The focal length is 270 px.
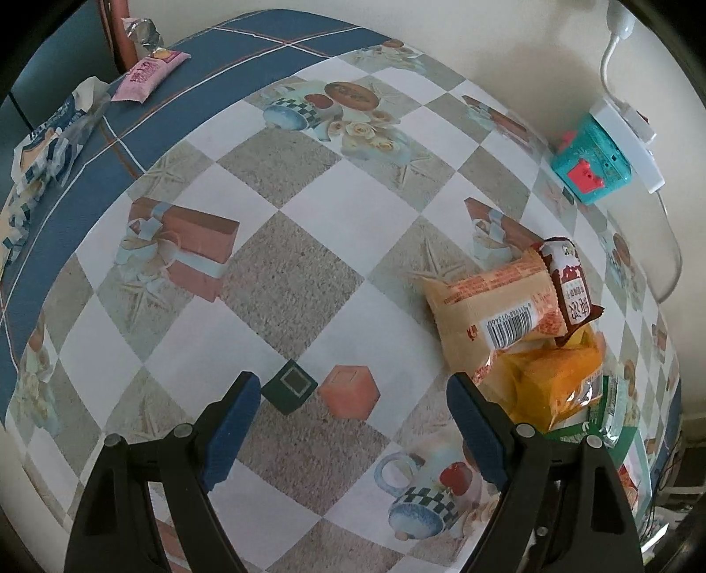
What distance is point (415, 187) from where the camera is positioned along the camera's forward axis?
0.568 feet

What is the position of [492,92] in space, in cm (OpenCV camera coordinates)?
(18.6, -27.7, 24.0)

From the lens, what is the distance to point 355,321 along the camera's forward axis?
0.145 metres

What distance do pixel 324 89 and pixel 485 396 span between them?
27.5 centimetres

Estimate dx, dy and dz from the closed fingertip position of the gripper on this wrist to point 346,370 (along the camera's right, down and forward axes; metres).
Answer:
(-0.002, 0.000, 0.007)

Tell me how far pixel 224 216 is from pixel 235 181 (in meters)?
0.027

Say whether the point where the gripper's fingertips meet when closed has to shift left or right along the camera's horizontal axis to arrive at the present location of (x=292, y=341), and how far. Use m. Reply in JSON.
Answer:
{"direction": "left", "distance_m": 0.030}

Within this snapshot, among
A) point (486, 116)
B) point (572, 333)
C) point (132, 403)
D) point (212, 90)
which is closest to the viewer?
point (132, 403)

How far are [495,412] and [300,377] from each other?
0.306 ft

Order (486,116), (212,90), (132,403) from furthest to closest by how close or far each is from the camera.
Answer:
1. (486,116)
2. (212,90)
3. (132,403)

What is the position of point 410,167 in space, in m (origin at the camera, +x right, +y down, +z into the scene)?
(0.043, -0.099, 0.178)

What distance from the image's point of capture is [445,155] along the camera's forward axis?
0.188 metres

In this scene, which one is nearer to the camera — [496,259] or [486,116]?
[496,259]

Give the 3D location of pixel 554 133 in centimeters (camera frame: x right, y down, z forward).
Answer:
(26.5, -22.1, 22.6)

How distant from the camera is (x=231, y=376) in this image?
12.7 cm

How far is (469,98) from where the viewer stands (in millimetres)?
225

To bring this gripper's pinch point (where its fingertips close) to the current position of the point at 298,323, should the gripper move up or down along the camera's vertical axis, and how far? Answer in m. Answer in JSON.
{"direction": "up", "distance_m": 0.024}

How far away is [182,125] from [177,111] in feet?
0.092

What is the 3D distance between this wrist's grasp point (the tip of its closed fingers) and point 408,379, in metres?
0.034

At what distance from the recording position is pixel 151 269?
0.130m

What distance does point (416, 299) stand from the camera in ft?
0.504

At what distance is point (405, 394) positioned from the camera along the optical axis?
14.0 cm

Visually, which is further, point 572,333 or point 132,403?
point 572,333

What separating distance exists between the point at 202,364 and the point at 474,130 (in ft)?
0.974

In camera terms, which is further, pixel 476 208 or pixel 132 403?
pixel 476 208

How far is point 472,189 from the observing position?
0.184 meters

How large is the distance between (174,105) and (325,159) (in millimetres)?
172
